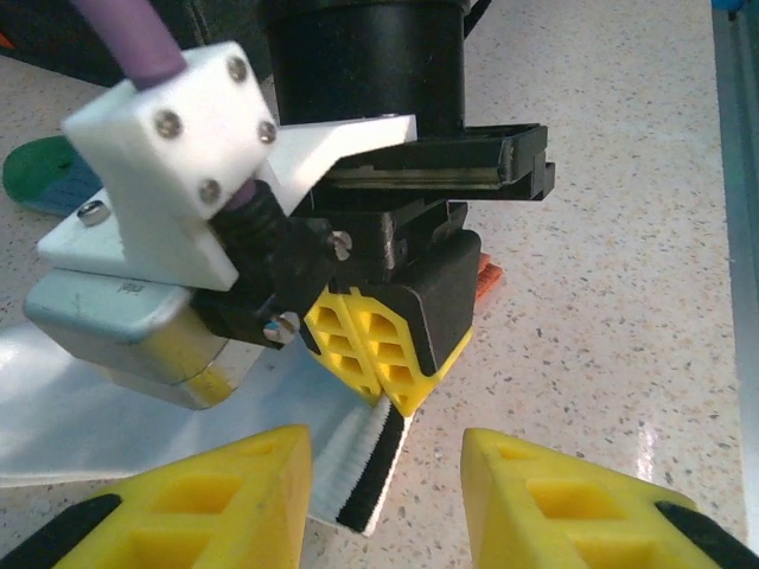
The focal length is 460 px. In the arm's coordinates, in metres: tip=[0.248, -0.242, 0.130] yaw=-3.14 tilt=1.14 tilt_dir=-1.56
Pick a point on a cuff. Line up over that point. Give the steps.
Cuff: pixel (374, 462)
Where the gripper would land: (389, 550)
Gap right in the picture ≈ -0.005 m
Gap up in the picture ≈ 0.020 m
Picture right, in the arm's axes = (cos(yaw), sin(yaw)) = (cos(-3.14), sin(-3.14)) = (-1.000, -0.002)
Picture up, in the arm's axes = (-sin(yaw), cos(yaw)) = (0.002, -1.000)
Move = gap right · picture right + gap up · picture up = -0.005 · (-1.000, -0.002) + 0.020 · (0.002, -1.000) = (0.005, -0.020) m
Goal = tip + move = (0.248, -0.242) + (0.005, -0.020) = (0.253, -0.262) m
Length of the move = √(0.005² + (-0.020)²) = 0.021 m
Already lined up (within 0.02 m)? 0.021 ≥ 0.02, so no
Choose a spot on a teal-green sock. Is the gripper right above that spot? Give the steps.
Teal-green sock: pixel (49, 177)
Where the gripper would land: (389, 550)
Gap right in the picture ≈ -0.233 m
Gap up in the picture ≈ 0.215 m
Picture right, in the arm's axes = (cos(yaw), sin(yaw)) = (cos(-3.14), sin(-3.14)) = (-1.000, -0.002)
Picture up, in the arm's axes = (-sin(yaw), cos(yaw)) = (0.002, -1.000)
Move = gap right · picture right + gap up · picture up = -0.233 · (-1.000, -0.002) + 0.215 · (0.002, -1.000) = (0.233, -0.215) m
Goal = tip + move = (0.248, -0.242) + (0.233, -0.215) = (0.481, -0.457) m
Length of the move = √(0.233² + (-0.215)²) = 0.317 m
Lined up (within 0.02 m)? 0.317 ≥ 0.02, so no
